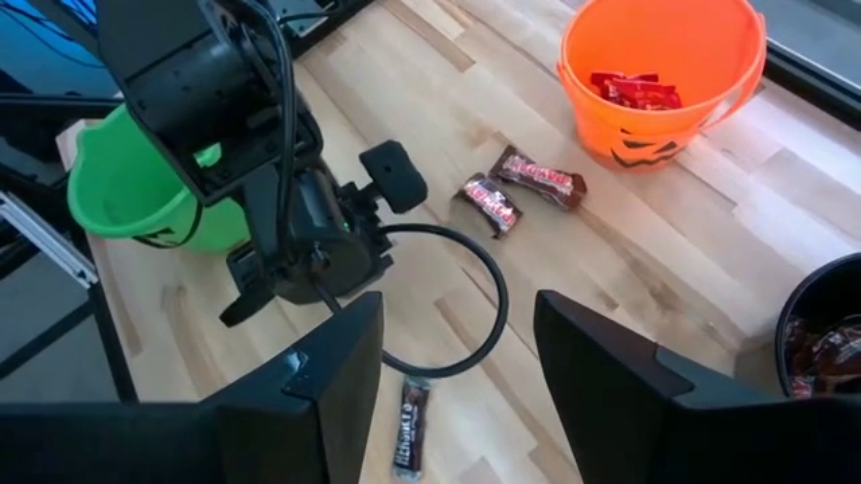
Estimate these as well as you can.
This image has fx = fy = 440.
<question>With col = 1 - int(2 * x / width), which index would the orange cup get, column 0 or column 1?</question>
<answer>column 0</answer>
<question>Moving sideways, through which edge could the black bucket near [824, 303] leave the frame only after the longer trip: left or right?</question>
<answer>left</answer>
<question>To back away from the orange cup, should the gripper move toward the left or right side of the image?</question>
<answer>left</answer>
